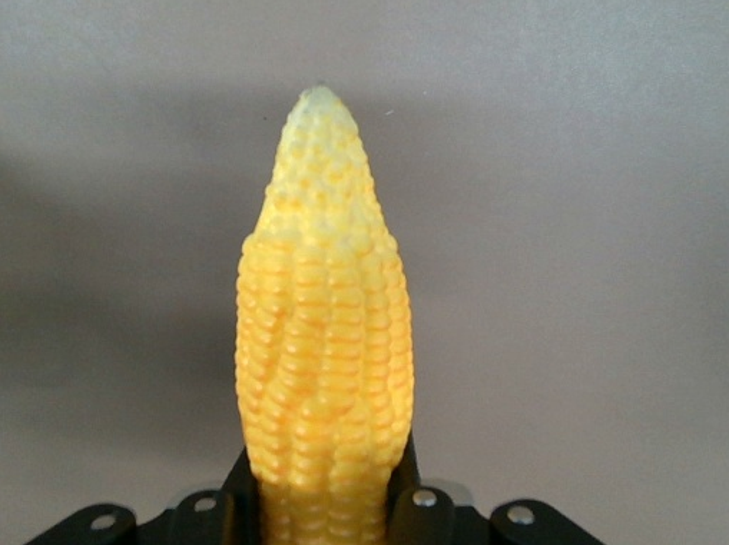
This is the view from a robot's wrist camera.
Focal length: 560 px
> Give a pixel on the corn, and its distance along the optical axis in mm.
(321, 319), 116 millimeters
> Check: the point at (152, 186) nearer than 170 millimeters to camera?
no
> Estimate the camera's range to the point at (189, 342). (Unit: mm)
419 millimeters or so.
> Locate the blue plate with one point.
No blue plate in view, so I can't say.
